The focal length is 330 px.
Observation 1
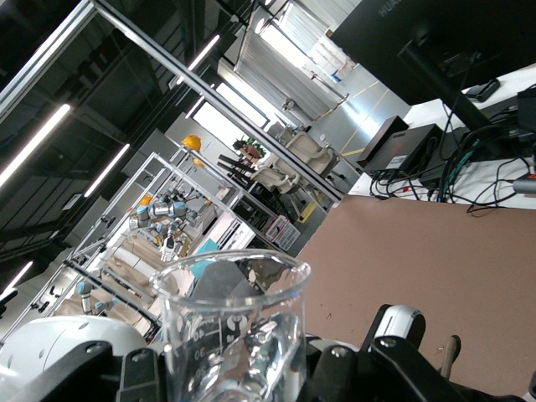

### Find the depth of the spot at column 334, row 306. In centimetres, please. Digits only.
87.1

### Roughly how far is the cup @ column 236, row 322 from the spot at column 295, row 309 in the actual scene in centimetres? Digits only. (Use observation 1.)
2.0

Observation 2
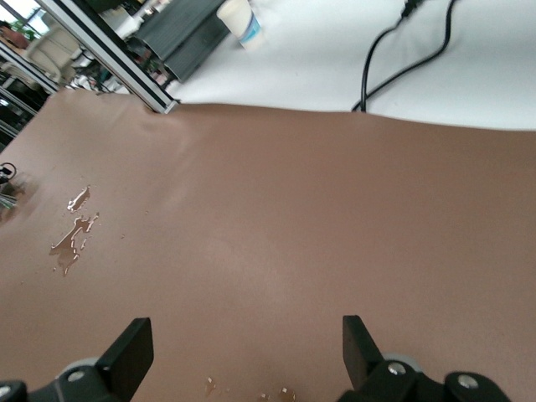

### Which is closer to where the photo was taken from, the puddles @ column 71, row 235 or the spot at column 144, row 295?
spot at column 144, row 295

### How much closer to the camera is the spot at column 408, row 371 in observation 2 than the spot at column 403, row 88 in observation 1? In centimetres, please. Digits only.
78.1

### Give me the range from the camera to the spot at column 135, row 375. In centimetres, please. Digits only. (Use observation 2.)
12.9

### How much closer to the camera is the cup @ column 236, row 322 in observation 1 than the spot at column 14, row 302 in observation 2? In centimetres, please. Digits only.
53.4

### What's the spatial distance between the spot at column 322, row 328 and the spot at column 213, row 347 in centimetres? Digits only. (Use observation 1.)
82.3

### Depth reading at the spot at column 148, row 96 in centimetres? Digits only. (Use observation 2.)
68.6

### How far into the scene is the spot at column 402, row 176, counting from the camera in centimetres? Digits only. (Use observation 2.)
32.2

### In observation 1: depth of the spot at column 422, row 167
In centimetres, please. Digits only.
91.0

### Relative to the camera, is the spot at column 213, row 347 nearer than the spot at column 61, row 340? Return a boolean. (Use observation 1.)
True

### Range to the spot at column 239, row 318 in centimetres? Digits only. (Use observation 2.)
33.9

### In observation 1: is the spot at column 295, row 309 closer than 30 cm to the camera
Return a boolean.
True

